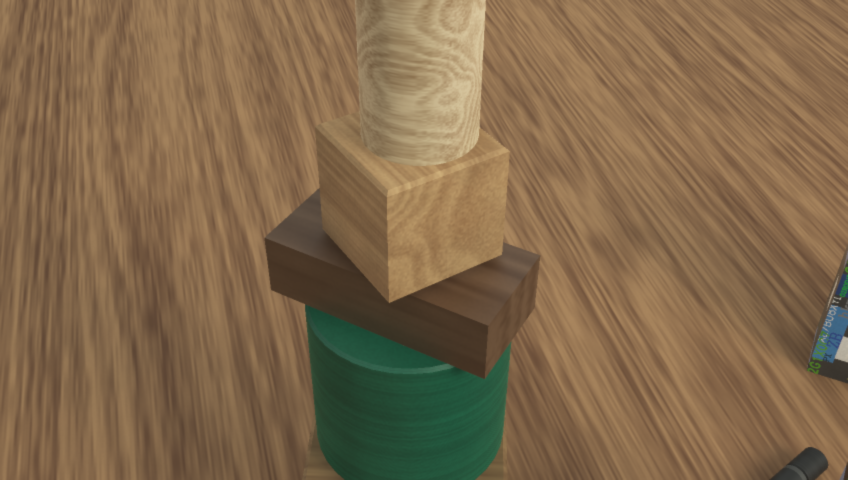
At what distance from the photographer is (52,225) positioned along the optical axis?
0.473m

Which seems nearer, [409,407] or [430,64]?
[430,64]

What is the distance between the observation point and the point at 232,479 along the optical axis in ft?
1.176

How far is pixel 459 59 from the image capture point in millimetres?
208

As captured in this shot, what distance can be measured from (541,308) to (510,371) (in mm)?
41

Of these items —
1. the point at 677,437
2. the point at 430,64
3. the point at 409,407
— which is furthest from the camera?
the point at 677,437

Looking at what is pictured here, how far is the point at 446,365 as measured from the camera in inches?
9.71

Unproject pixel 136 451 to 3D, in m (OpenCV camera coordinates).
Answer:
(-0.109, 0.080, 0.368)

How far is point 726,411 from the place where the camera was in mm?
385

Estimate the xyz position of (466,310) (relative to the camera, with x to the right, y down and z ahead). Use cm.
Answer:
(1.0, 1.7, 23.5)

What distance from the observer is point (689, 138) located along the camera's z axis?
0.536 metres

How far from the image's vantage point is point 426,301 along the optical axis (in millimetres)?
237

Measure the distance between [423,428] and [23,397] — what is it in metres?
0.206

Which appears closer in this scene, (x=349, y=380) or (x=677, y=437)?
(x=349, y=380)

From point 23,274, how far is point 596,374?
10.26 inches

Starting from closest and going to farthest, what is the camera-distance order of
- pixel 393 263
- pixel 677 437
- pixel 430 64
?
pixel 430 64
pixel 393 263
pixel 677 437

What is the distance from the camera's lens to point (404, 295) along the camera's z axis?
0.777ft

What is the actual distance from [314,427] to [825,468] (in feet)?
0.626

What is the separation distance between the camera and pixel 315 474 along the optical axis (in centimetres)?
28.7

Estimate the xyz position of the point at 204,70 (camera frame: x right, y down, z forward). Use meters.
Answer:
(-0.133, -0.103, 0.589)

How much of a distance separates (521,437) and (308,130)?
0.237 metres

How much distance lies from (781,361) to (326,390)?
22.5 cm
